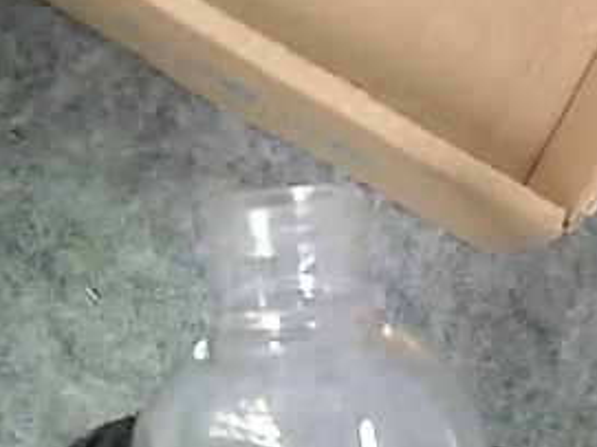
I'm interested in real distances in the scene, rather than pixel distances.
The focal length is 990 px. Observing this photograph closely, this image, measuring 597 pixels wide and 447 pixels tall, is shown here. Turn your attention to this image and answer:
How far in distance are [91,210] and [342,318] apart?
116mm

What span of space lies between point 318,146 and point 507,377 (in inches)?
2.59

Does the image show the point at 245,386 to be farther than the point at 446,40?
No

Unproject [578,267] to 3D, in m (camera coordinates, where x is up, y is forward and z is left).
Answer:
(-0.010, 0.219, -0.062)

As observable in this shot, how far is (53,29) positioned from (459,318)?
108mm

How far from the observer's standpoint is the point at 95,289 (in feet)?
0.70

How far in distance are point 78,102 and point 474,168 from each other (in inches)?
3.82

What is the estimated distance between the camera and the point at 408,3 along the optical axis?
228 millimetres

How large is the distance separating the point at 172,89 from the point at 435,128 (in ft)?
0.19

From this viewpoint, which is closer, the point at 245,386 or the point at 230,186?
the point at 245,386

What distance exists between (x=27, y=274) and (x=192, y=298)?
0.04 metres

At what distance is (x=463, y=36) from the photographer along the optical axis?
22.7cm

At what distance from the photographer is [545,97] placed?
224 millimetres

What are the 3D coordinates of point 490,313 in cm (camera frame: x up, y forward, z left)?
(-2.0, 21.7, -4.2)

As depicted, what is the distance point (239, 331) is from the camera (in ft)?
0.39

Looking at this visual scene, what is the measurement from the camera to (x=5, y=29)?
8.77 inches

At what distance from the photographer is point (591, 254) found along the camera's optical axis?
0.721ft

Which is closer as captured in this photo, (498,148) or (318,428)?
(318,428)

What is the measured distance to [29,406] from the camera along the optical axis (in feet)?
0.69

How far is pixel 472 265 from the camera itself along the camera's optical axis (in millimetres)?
218

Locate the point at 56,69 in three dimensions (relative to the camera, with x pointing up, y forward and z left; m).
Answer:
(0.033, 0.222, 0.052)
